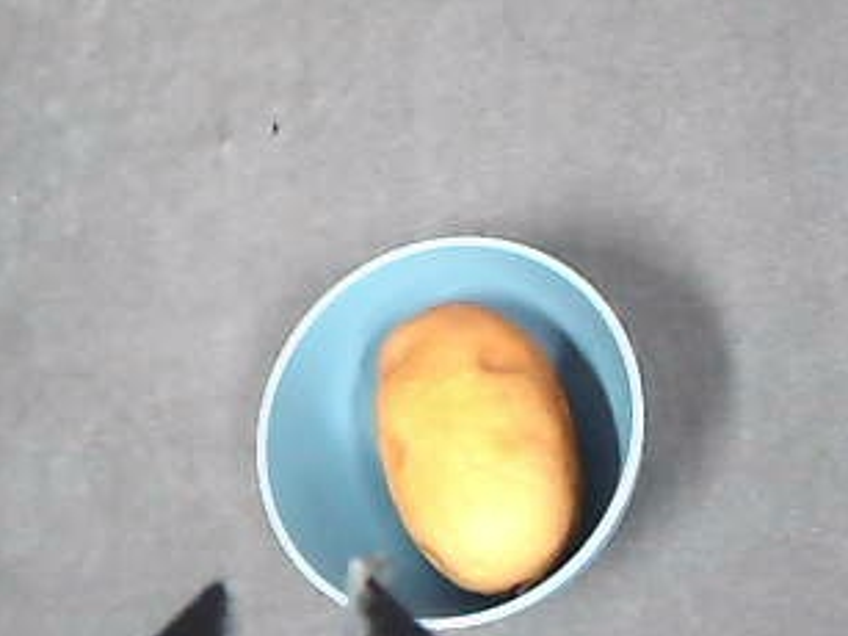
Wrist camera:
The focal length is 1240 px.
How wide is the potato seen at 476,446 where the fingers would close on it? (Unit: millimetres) ~57 millimetres.
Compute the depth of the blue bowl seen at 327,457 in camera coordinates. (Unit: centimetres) ~41.1 centimetres.
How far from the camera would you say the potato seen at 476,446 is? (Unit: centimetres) ~35.5 centimetres.
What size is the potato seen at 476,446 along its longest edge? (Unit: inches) ~3.6 inches.
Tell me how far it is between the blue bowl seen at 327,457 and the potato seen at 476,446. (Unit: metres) ~0.070 metres.
